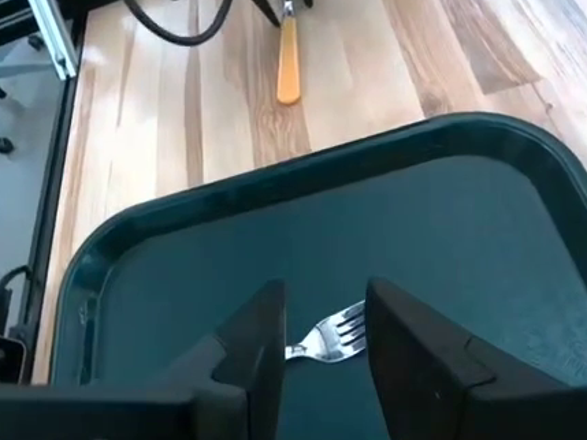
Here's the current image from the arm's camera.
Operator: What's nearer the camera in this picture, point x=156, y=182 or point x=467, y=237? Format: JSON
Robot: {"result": "point x=467, y=237"}
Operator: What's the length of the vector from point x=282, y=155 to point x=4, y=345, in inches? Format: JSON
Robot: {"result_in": 9.4}
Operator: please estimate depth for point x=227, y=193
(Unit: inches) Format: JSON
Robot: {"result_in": 12.8}
